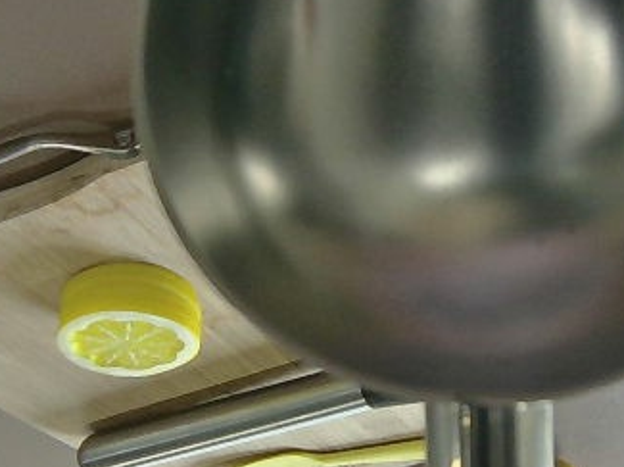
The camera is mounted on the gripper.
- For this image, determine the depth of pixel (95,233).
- Maybe 364 mm.
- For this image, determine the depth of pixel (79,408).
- Maybe 486 mm.
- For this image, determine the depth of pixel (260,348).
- Maybe 445 mm.
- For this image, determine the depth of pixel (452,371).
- Maybe 97 mm.
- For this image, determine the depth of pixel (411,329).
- Maybe 97 mm.
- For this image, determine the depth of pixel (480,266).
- Maybe 94 mm.
